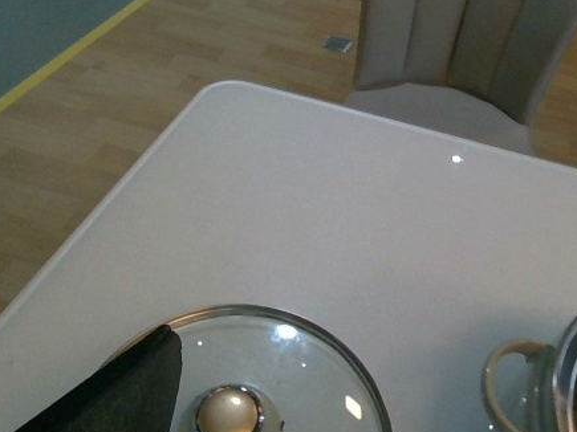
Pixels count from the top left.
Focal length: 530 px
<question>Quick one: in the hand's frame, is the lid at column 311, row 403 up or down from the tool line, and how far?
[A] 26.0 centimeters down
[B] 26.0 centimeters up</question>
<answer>A</answer>
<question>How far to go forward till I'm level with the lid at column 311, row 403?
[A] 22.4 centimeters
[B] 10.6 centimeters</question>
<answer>A</answer>
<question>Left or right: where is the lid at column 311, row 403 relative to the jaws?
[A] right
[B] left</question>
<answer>B</answer>
